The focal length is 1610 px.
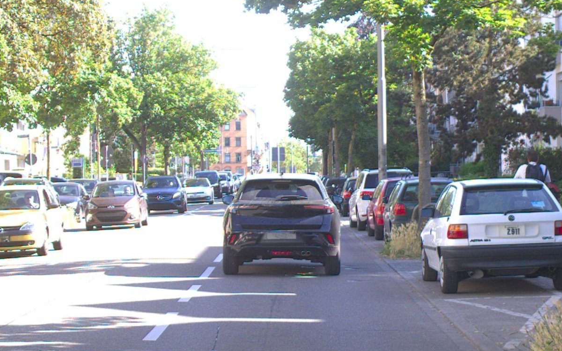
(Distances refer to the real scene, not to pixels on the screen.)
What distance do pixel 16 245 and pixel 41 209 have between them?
1027mm

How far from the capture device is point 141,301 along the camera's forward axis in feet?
61.8

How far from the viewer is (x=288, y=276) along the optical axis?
23378 millimetres

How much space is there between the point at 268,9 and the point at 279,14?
24 cm

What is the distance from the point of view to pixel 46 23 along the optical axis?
42928 millimetres

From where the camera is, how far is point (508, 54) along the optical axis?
6542 centimetres

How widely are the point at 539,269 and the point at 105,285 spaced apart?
577 centimetres

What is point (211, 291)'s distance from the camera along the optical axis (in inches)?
811

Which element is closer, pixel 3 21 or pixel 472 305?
pixel 472 305

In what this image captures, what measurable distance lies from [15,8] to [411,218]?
1482cm

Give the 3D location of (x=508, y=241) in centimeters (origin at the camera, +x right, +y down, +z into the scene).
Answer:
(274, 79, 1937)

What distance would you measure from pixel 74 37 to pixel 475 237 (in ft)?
104

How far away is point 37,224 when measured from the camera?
3164 centimetres

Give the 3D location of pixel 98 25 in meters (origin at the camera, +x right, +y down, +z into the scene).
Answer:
(-5.14, -4.20, 45.39)

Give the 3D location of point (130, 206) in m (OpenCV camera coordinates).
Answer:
(-4.54, 0.91, 48.50)

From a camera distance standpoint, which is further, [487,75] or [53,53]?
[487,75]

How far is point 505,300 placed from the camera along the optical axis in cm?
1896

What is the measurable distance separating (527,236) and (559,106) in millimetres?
59690

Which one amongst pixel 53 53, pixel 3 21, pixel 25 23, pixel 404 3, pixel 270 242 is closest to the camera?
pixel 270 242

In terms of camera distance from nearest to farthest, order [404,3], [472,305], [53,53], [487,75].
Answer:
[472,305]
[404,3]
[53,53]
[487,75]

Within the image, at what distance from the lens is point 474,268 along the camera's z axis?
19526 mm

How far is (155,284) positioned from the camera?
851 inches

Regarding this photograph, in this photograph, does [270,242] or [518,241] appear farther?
[270,242]
